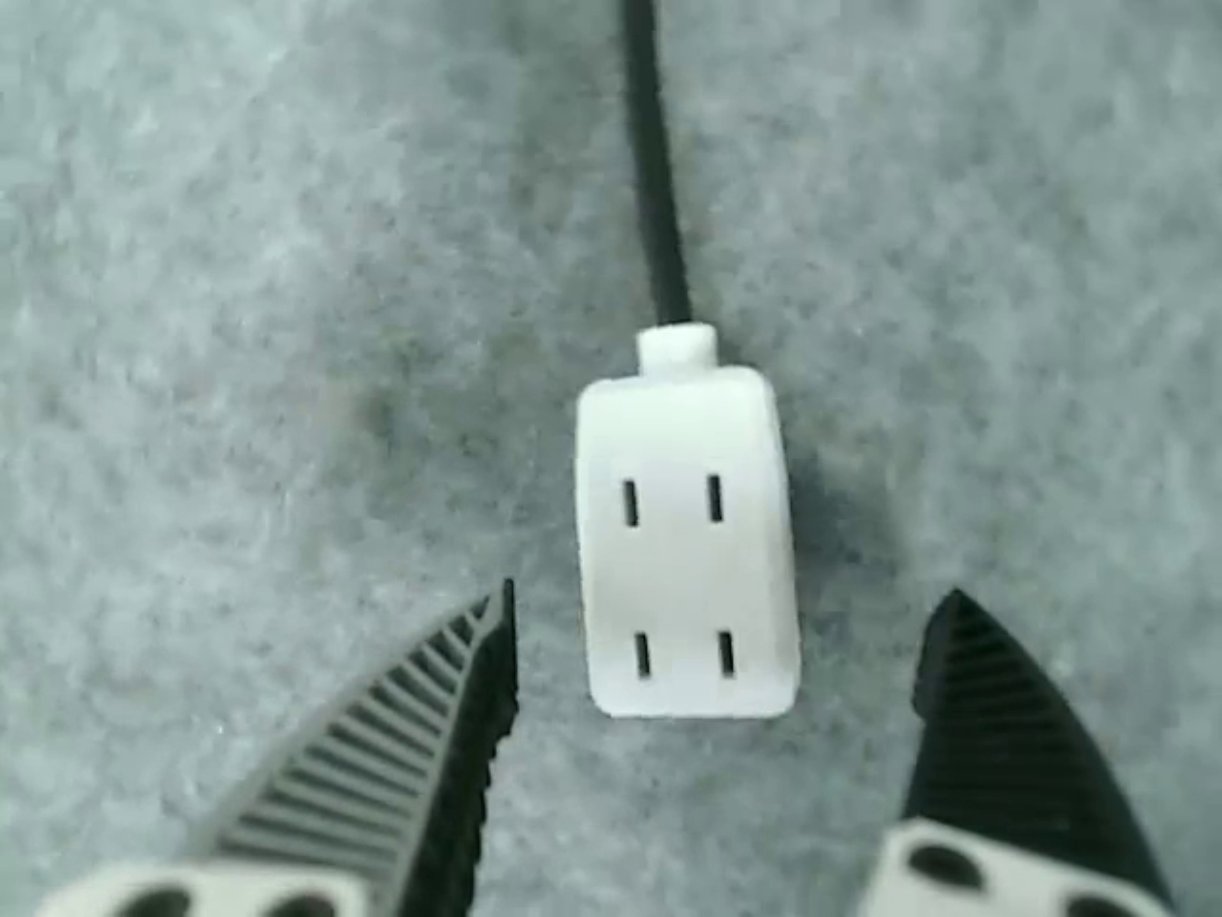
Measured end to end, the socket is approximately 5.4 centimetres.
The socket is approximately 2.9 centimetres in width.
